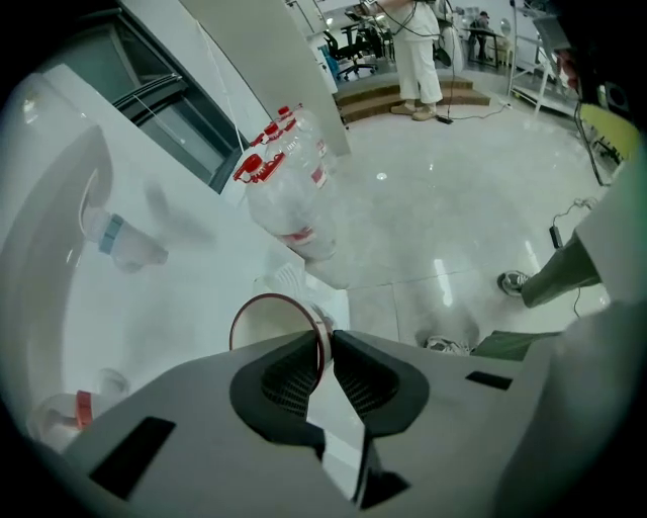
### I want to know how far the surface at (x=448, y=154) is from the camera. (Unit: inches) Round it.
approx. 29 in

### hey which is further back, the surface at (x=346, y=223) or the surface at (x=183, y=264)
the surface at (x=346, y=223)

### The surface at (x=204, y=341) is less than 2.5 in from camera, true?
nope

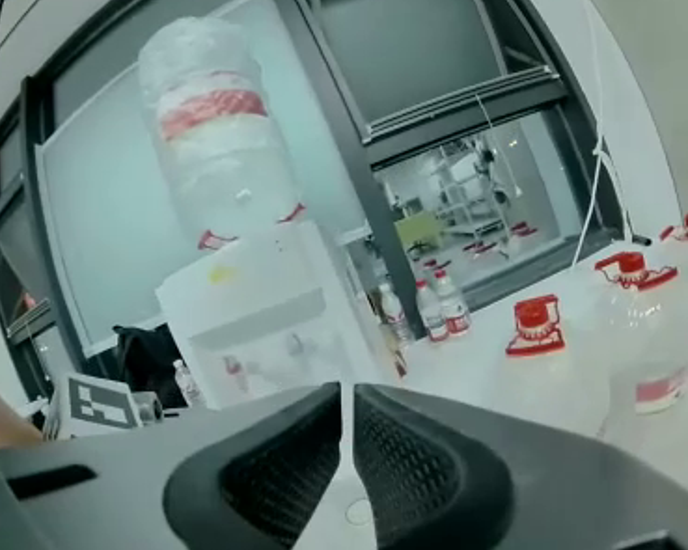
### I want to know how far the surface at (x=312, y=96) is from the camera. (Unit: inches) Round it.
approx. 38 in

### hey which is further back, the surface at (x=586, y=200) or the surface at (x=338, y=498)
the surface at (x=586, y=200)

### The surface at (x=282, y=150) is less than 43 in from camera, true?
yep

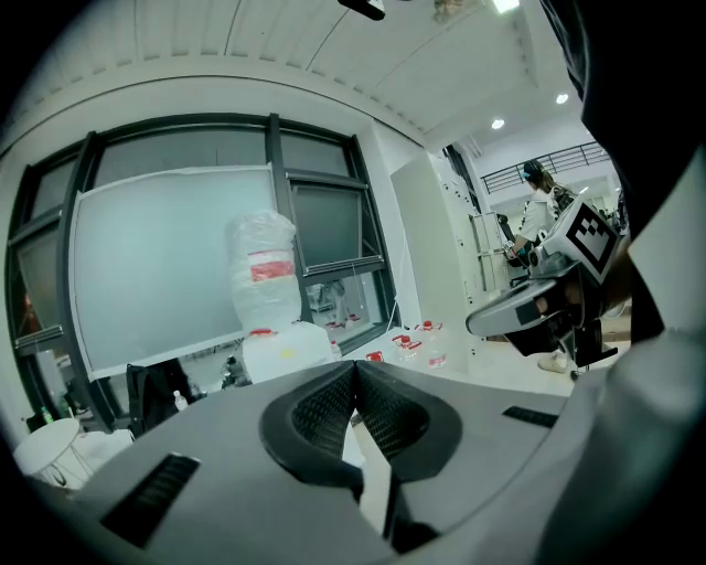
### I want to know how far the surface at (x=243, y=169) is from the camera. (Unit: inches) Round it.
approx. 40 in

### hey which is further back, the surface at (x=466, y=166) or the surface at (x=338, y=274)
the surface at (x=466, y=166)

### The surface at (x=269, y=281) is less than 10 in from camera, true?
nope

